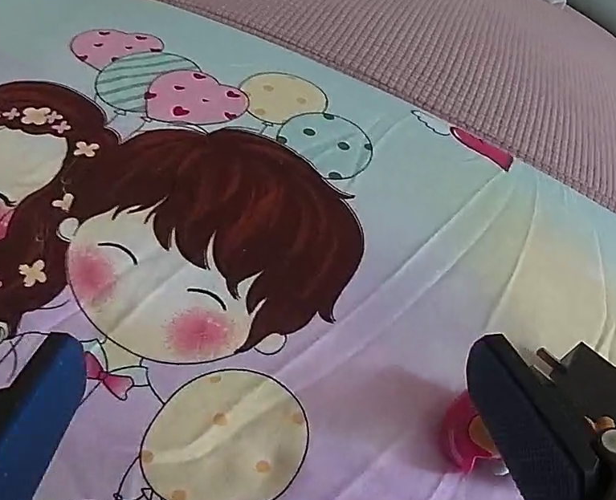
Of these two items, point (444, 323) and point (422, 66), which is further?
point (422, 66)

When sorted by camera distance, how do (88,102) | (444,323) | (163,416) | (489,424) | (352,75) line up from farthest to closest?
(352,75), (88,102), (444,323), (163,416), (489,424)

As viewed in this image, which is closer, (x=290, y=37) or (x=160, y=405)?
(x=160, y=405)

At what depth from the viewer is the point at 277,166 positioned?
10.53 inches

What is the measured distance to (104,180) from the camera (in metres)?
0.234

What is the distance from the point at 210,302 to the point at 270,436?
0.064 metres

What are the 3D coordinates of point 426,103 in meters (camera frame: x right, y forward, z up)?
(0.097, 0.376, 0.116)

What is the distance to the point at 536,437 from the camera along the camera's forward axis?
82 millimetres

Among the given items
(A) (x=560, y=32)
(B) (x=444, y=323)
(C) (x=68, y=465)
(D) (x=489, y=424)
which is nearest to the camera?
(D) (x=489, y=424)

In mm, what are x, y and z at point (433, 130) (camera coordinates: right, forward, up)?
(88, 331, 82)

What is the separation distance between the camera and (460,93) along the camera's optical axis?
0.389 m

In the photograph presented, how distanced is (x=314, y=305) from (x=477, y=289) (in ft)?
0.295

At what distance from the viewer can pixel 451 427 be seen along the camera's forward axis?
187 millimetres

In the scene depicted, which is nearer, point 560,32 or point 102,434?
point 102,434

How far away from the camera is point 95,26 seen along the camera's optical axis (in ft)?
1.048

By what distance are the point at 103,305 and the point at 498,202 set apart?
0.771ft

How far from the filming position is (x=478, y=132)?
14.60 inches

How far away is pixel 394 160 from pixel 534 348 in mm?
139

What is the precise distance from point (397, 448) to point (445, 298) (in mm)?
82

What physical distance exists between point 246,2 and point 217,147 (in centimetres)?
23.0

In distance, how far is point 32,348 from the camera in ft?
0.599

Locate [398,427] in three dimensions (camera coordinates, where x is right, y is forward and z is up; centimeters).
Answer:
(3.9, 19.7, -7.5)

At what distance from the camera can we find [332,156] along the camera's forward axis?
0.934 feet
